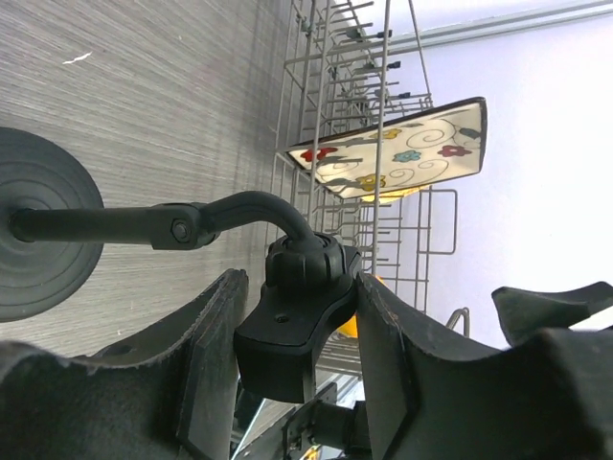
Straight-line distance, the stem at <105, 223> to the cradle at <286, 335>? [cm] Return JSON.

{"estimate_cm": 11.0}

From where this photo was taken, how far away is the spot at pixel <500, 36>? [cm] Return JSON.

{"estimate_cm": 80.8}

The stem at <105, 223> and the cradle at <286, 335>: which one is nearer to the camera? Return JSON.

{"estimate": "cradle"}

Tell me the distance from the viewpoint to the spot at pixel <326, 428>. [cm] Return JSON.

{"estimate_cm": 58.2}

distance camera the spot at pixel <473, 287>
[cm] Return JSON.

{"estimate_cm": 79.5}

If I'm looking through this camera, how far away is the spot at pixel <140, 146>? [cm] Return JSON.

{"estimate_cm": 30.7}

